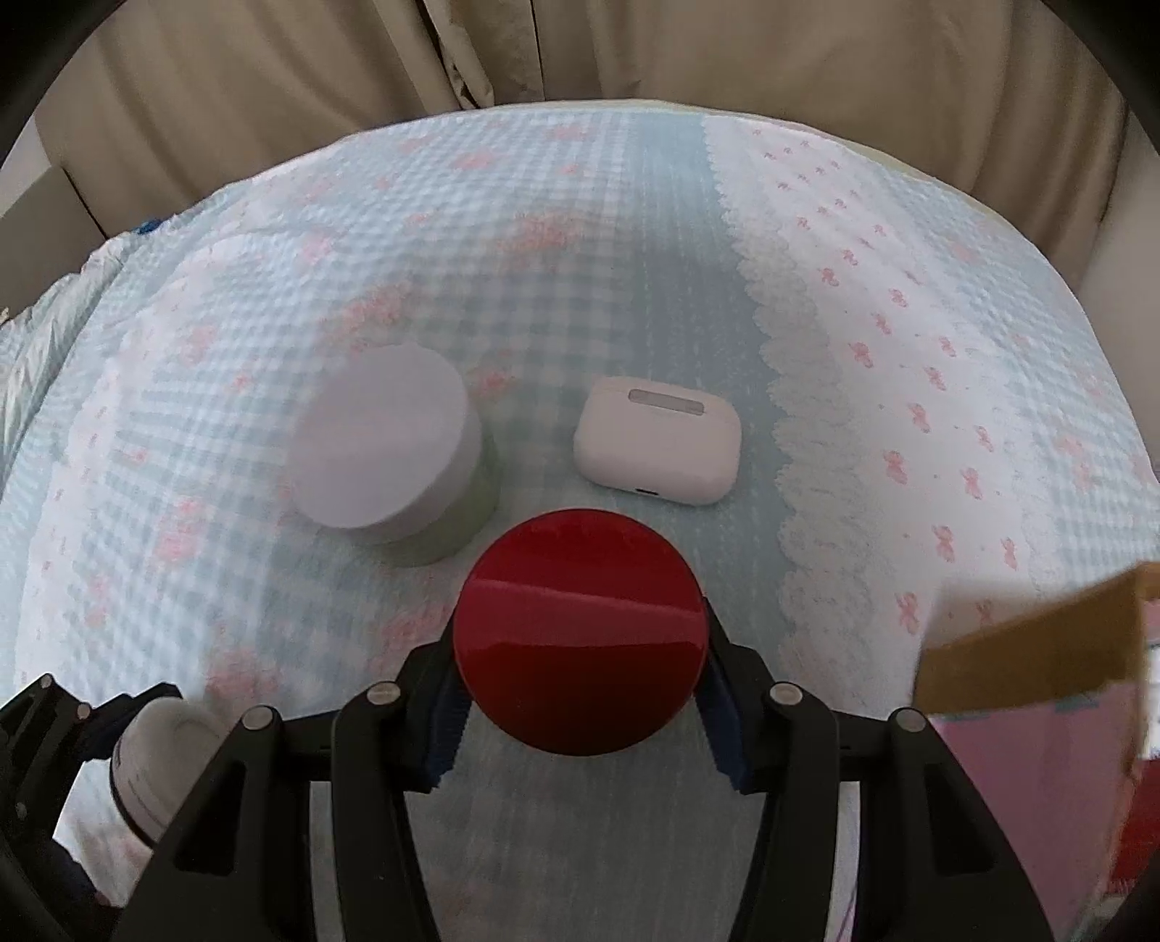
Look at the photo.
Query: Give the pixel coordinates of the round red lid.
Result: (580, 630)
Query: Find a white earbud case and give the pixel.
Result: (656, 450)
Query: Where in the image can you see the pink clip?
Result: No pink clip visible
